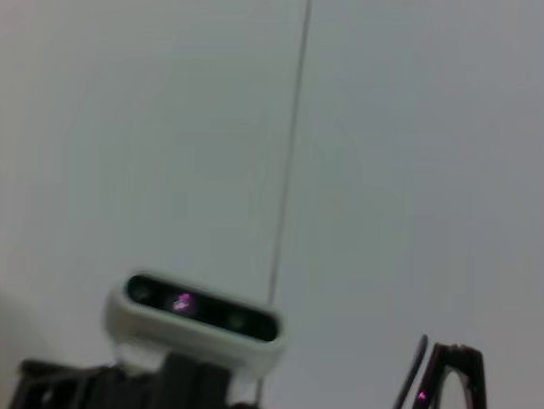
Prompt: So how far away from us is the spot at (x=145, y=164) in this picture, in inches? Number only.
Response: 23.9

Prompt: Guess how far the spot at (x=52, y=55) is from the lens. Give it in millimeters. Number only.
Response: 611

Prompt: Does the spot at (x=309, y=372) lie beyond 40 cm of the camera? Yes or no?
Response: Yes

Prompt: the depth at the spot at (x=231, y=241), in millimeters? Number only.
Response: 609

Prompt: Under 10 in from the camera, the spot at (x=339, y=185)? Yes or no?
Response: No

